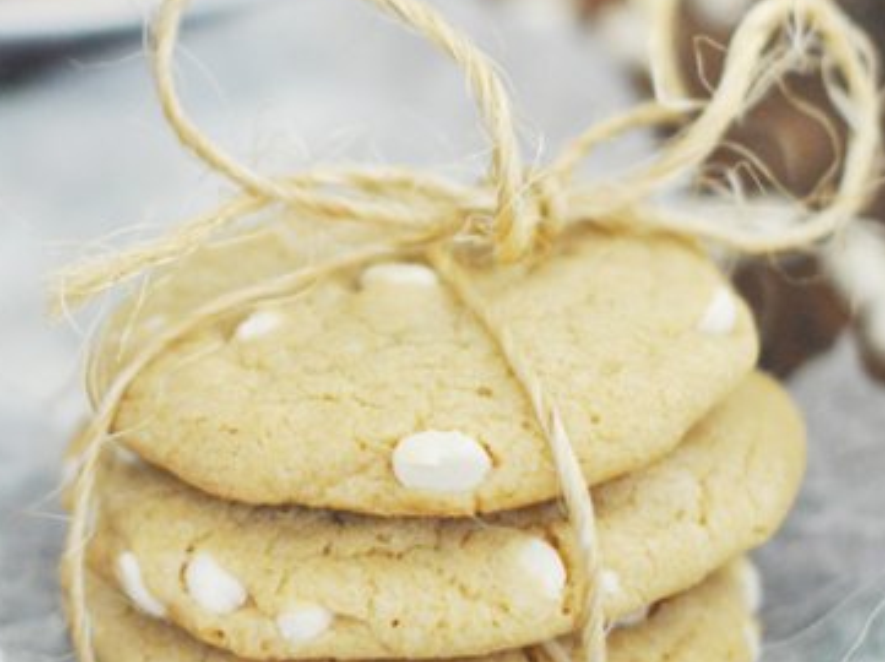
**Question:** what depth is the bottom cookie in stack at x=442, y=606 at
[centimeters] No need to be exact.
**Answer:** 31 centimeters

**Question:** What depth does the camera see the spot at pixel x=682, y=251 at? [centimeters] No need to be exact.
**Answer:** 34 centimeters

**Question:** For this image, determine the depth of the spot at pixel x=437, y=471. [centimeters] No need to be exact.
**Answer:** 31 centimeters

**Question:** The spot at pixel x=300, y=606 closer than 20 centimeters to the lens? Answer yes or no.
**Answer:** no

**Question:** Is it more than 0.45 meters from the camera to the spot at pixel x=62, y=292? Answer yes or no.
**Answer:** no

